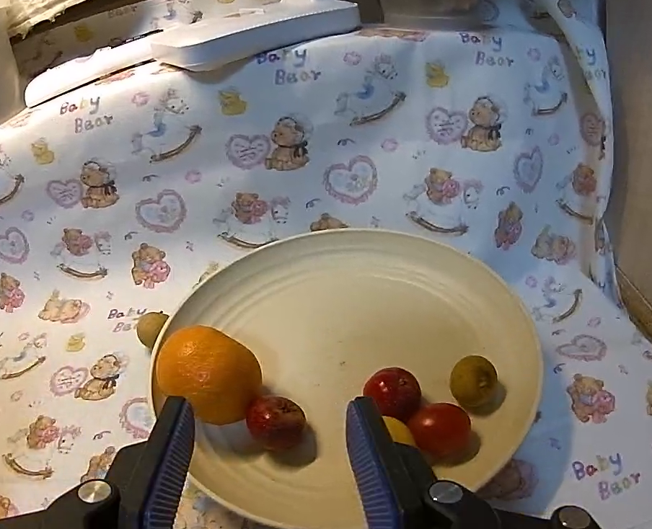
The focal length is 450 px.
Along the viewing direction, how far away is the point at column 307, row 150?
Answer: 28.3cm
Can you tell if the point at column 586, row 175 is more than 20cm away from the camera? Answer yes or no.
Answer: yes
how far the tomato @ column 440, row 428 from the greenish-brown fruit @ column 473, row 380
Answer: 3.1cm
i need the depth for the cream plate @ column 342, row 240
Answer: 28.8cm
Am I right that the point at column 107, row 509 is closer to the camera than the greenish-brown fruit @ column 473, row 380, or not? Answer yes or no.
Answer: yes
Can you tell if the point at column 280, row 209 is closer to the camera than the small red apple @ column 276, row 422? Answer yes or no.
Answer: no
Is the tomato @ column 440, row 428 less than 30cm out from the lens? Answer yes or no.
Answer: yes
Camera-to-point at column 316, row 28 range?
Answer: 25.3cm
